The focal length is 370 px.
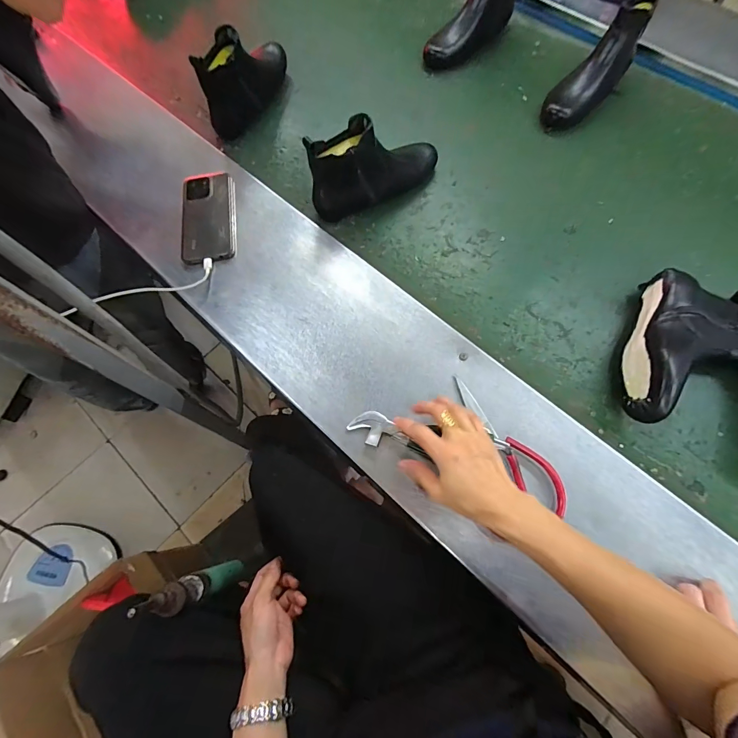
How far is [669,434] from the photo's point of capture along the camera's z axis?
1.650ft

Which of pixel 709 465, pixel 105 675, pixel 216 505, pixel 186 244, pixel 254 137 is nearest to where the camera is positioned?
pixel 105 675

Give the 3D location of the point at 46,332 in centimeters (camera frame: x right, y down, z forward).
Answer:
(-32.4, -3.6, 37.3)

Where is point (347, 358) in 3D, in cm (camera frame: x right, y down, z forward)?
(-3.0, -1.5, 52.6)

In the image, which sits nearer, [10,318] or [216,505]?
[10,318]

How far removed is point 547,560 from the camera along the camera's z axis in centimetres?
33.7

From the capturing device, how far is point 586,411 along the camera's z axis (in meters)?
0.511

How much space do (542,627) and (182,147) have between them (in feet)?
2.891

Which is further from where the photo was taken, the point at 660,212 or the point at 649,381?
the point at 660,212

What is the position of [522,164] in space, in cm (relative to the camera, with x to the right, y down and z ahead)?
(28.0, -37.4, 68.2)

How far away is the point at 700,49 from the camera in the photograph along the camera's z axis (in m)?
0.750

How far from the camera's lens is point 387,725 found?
1.232ft

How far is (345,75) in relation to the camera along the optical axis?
79.5cm

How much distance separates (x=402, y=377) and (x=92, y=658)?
0.486 metres

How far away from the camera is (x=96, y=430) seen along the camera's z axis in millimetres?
1314

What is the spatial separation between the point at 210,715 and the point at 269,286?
0.596m

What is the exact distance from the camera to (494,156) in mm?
692

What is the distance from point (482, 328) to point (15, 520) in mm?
1537

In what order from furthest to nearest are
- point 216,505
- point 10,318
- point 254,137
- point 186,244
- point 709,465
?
point 216,505 > point 254,137 > point 186,244 > point 709,465 > point 10,318

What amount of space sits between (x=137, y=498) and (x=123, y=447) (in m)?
0.180

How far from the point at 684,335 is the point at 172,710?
812 mm

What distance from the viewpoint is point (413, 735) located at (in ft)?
1.180

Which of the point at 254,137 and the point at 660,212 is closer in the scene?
the point at 660,212
